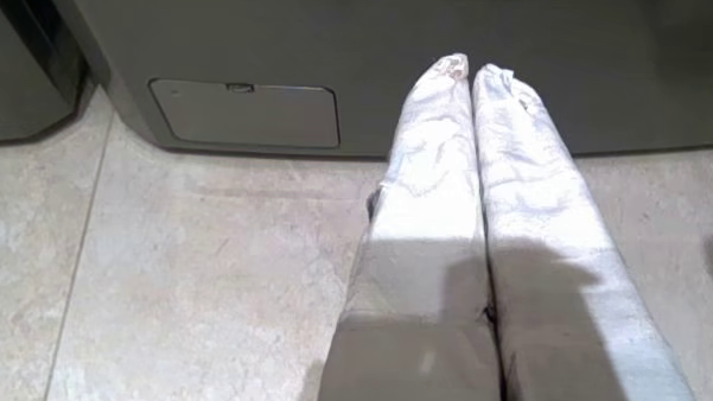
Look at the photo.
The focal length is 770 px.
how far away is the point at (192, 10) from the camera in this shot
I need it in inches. It's roughly 22.8 in from the lens.
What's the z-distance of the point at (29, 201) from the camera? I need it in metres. Looks like 0.807 m.
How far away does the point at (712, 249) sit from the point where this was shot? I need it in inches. The camera is 29.6 in from the point at (712, 249).
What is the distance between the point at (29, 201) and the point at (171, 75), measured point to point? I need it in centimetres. I get 24.4 cm.
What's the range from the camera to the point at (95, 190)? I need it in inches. Estimated at 31.8 in.
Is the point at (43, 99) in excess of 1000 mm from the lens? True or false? false
